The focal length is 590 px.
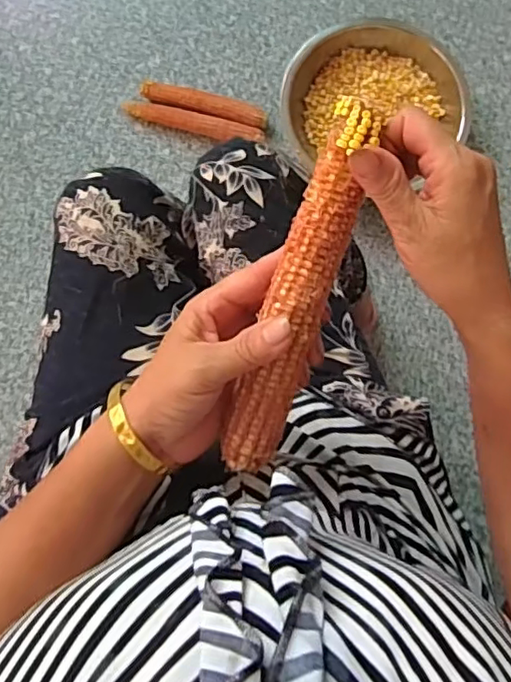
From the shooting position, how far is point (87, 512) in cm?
34.7

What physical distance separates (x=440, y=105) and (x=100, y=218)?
0.610 metres

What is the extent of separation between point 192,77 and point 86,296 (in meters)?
0.549

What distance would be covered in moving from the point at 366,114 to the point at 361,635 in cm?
22.0

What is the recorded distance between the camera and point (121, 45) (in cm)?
90.2

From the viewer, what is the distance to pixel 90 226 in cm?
52.8

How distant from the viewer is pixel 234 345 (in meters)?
0.325

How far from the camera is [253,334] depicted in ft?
1.065

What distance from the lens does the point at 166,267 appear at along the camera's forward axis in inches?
22.11

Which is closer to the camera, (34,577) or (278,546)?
(278,546)

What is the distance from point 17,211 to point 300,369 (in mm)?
734

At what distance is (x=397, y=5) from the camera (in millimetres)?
892

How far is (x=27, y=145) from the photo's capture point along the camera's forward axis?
914 mm

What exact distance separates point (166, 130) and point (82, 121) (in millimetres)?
139

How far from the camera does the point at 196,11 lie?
0.897 m

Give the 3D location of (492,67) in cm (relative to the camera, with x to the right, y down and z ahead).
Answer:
(39.6, -45.4, 89.6)

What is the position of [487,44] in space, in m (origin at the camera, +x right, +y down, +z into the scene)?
(0.391, -0.495, 0.894)

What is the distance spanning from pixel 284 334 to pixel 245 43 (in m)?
0.762

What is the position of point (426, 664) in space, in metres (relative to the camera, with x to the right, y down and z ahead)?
(0.061, 0.108, 0.252)
